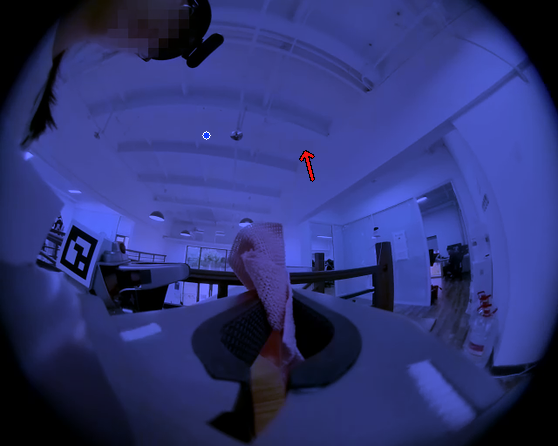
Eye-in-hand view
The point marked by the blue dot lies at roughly 2.58 m from the camera.
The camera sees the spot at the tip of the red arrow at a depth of 3.20 m.
